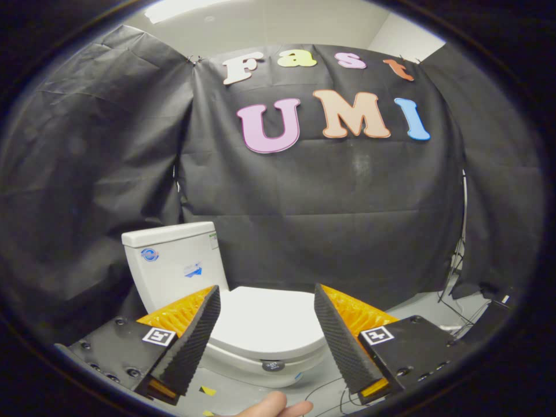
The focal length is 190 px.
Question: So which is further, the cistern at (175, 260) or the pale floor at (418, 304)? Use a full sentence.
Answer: As for the cistern at (175, 260) and the pale floor at (418, 304), the farther away is the pale floor.

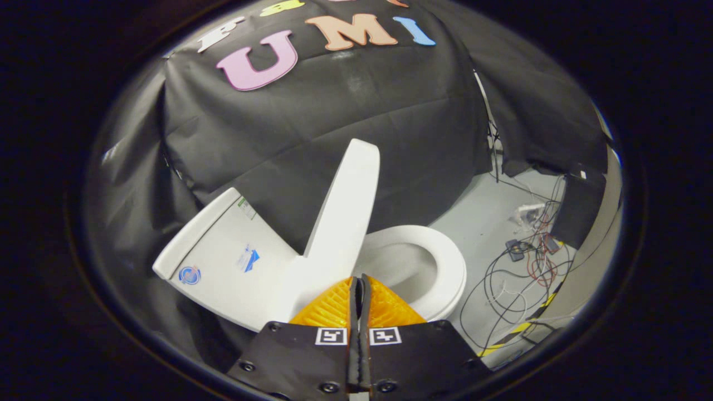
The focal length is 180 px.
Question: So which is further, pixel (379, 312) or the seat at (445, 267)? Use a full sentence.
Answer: As for pixel (379, 312) and the seat at (445, 267), the farther away is the seat at (445, 267).

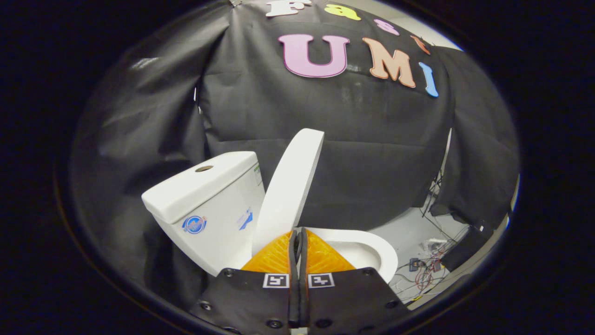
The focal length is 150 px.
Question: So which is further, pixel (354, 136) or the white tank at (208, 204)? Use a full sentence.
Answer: As for pixel (354, 136) and the white tank at (208, 204), the farther away is pixel (354, 136).

